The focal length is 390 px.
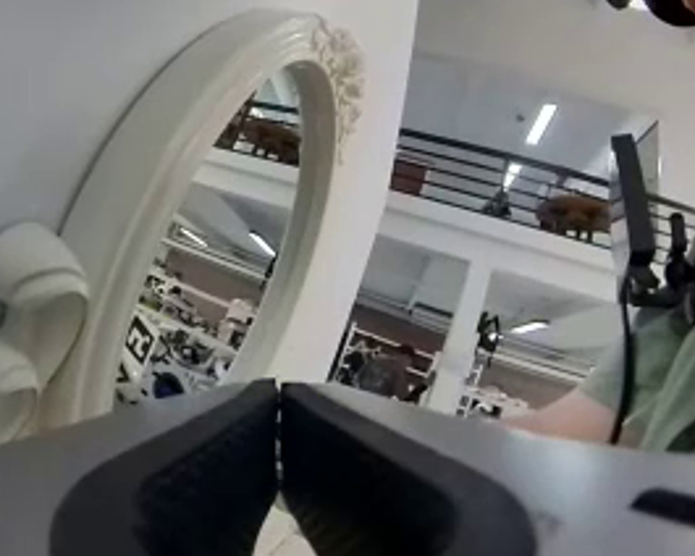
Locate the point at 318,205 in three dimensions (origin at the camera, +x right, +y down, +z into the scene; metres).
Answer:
(-0.049, -0.126, 0.686)

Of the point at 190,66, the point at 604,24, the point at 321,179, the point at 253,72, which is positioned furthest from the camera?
the point at 604,24

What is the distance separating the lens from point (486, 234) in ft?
13.64

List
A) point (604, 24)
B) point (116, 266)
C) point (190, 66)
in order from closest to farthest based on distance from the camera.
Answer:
point (116, 266), point (190, 66), point (604, 24)

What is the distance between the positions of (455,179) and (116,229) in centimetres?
580.5

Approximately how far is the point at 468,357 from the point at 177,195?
408.5cm

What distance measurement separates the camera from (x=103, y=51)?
0.622ft

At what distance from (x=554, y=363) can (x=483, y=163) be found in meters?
3.50

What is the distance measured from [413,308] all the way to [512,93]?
371.9 centimetres

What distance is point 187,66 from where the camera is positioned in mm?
247

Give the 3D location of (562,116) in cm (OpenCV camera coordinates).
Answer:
(345.7, -235.6, 562.4)

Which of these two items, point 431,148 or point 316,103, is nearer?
point 316,103

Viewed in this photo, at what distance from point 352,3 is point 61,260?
688 mm

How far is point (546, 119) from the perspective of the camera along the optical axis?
574.8cm

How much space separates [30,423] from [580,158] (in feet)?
24.66

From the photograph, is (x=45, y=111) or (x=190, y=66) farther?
(x=190, y=66)

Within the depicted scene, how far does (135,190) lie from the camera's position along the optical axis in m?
0.22

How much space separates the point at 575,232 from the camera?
4690 millimetres

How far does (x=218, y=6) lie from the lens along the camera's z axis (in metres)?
0.28

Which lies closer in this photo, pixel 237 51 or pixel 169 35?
pixel 169 35

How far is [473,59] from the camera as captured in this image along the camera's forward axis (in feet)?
17.69

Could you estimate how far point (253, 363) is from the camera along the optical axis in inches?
27.12

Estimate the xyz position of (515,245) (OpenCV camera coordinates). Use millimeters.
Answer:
(1773, -301, 4134)
